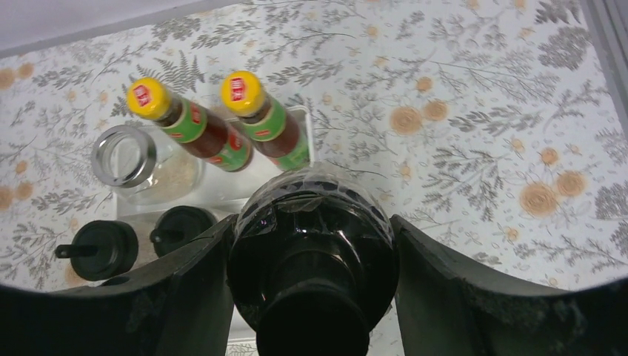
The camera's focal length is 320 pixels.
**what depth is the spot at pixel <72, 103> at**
19.5 in.

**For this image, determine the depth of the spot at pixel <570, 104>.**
15.2 in.

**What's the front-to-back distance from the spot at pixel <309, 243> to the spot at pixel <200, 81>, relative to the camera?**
14.2 in.

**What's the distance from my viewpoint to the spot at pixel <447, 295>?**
3.0 in.

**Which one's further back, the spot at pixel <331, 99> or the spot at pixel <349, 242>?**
The spot at pixel <331, 99>.

